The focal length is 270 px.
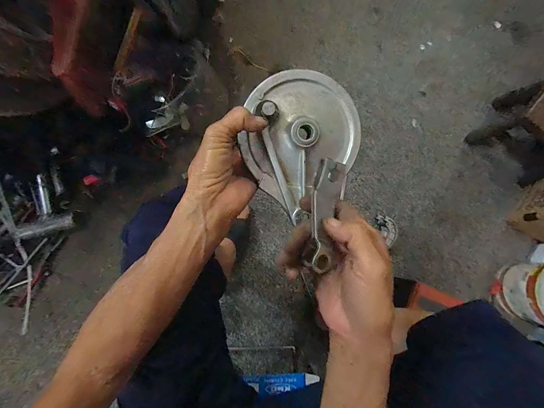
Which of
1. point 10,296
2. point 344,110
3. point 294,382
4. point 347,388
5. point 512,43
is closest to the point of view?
point 347,388

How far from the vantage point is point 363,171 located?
82.0 centimetres

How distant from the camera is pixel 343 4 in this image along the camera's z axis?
38.34 inches

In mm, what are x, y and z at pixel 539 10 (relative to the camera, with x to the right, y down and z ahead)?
(1223, -891, 1270)

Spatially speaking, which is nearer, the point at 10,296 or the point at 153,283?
the point at 153,283

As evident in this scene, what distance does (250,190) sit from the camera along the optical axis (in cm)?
27.0

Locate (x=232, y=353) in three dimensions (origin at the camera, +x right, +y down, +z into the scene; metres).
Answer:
(-0.106, 0.390, 0.700)

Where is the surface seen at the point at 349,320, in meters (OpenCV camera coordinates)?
(0.063, 0.097, 0.227)

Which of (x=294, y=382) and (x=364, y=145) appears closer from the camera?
(x=294, y=382)

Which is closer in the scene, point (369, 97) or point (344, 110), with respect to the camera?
point (344, 110)

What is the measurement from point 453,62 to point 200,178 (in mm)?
1052

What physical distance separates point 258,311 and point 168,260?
53.6cm

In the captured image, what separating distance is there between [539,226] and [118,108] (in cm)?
117.0

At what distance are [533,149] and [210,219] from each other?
984mm

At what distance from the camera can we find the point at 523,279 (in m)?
0.703

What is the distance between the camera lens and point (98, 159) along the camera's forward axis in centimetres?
72.6

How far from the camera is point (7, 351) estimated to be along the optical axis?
0.725 m

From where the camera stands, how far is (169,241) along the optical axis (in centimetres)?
25.0

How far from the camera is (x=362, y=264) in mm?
211

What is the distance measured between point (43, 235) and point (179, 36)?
0.672m

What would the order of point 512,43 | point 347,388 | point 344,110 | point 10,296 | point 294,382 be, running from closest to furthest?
point 347,388
point 344,110
point 294,382
point 10,296
point 512,43

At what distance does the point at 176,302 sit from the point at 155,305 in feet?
0.067

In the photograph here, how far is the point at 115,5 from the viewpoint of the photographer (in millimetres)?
550
